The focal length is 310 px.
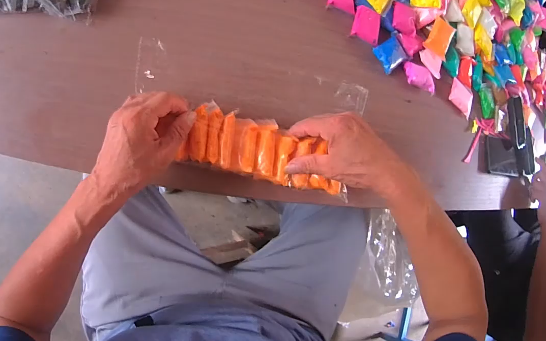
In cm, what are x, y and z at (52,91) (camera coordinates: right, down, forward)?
(-28.7, -9.8, 32.6)

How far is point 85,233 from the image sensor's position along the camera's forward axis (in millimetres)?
268

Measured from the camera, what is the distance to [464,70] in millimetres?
505

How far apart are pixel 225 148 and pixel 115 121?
124 mm

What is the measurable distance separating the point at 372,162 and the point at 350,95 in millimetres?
122

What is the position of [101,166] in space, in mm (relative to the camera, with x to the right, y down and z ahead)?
(-170, -1, 280)

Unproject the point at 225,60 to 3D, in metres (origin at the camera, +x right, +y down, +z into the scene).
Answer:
(-0.061, -0.146, 0.392)

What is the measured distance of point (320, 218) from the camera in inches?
23.10

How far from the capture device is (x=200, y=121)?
333 millimetres

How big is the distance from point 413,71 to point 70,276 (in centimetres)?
56.0

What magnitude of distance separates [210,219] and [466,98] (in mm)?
825

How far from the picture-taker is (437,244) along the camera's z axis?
0.300 meters

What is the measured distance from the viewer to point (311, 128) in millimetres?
347

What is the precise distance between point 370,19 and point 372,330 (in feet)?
3.871

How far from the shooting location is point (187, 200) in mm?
1020

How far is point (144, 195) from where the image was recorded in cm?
51.2

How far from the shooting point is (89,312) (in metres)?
0.417
